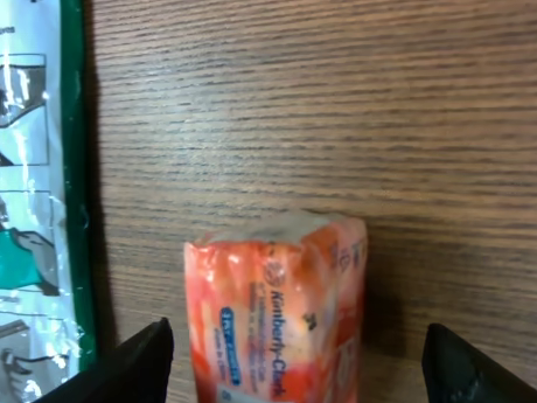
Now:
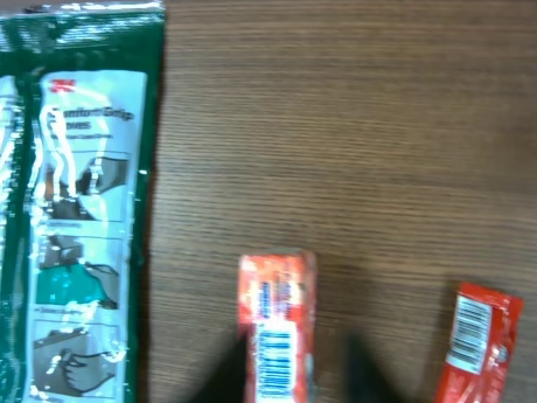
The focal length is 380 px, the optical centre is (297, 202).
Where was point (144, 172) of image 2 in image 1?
[72, 83]
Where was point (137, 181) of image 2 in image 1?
[62, 99]
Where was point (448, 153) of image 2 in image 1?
out of view
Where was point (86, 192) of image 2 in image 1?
out of view
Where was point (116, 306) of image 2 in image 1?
[56, 291]
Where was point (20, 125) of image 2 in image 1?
out of view
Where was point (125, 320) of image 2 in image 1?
[72, 311]
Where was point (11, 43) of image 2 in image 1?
out of view
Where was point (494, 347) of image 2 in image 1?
out of view
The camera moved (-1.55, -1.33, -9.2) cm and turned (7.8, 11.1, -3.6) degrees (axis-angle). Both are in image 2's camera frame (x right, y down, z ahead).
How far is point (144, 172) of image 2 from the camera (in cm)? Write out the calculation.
Same point in image 1: (72, 83)
Lens distortion: small
With the camera's turn undone = (72, 83) rotated by (-7.8, -11.1, 3.6) degrees = (-22, 107)
Disparity in x = -22 - 144 = -166 px
Pixels from centre = -22 - 297 = -319 px
Depth = (focal length * move right - pixels from centre * move ahead) / disparity = (380 * (-1.55) - (-319) * (-9.2)) / (-166) = (-589 - 2934.8) / (-166) = -3523.8 / (-166) = 21.2 cm
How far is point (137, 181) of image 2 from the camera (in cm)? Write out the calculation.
Same point in image 1: (62, 99)
Lens distortion: small
With the camera's turn undone = (62, 99) rotated by (-7.8, -11.1, 3.6) degrees = (-38, 123)
Disparity in x = -38 - 137 = -175 px
Pixels from centre = -38 - 297 = -335 px
Depth = (focal length * move right - pixels from centre * move ahead) / disparity = (380 * (-1.55) - (-335) * (-9.2)) / (-175) = (-589 - 3082) / (-175) = -3671 / (-175) = 21.0 cm
